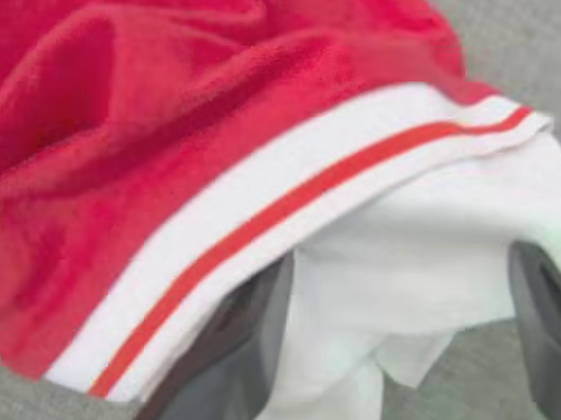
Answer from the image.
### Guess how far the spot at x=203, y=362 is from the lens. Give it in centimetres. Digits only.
8.2

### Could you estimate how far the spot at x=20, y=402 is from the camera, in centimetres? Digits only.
14.6

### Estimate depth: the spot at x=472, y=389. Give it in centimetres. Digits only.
13.8

